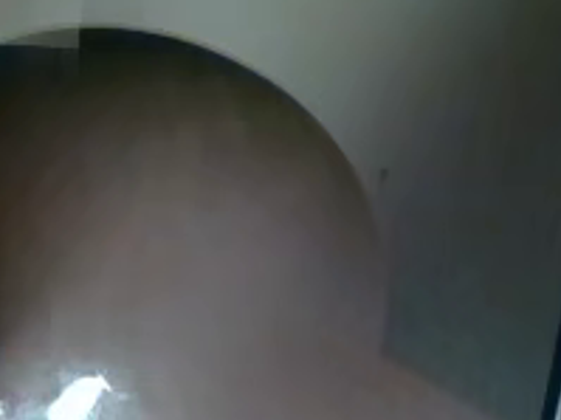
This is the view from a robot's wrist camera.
From where the picture was taken, the spot at 303,49 is about 77 millimetres away.
From where the picture was taken, the spot at 167,145 is about 78 millimetres away.
From where the picture was taken, the spot at 410,100 is about 80 millimetres away.
From where the picture was taken, the spot at 534,63 is about 80 millimetres away.
From where the picture was taken, the spot at 348,1 is about 76 millimetres away.
